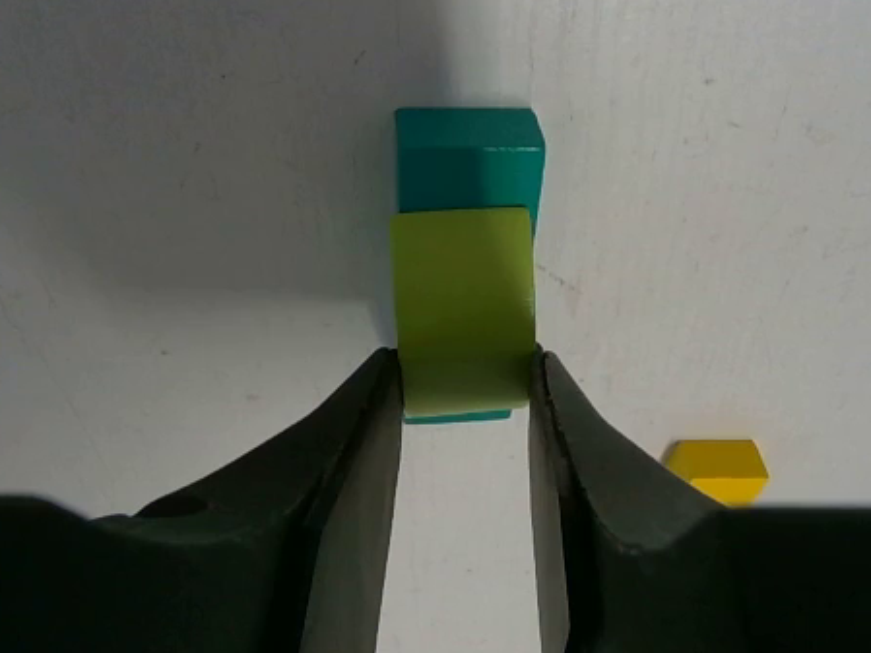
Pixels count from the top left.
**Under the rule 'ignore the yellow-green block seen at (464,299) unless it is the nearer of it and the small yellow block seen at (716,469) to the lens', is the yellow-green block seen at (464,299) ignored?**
no

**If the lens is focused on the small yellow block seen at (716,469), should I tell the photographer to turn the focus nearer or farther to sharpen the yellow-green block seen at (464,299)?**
nearer

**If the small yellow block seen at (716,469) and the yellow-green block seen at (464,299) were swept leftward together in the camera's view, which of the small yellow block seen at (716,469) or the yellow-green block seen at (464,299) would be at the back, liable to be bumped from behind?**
the small yellow block

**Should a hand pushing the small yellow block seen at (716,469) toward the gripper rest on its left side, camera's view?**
no

